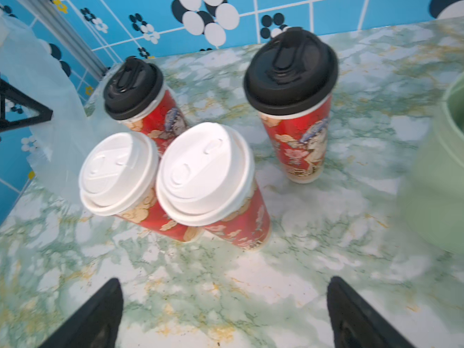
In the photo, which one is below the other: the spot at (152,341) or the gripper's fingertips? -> The spot at (152,341)
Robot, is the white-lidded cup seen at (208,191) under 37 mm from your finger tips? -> No
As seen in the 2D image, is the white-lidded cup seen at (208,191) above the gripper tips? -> Yes
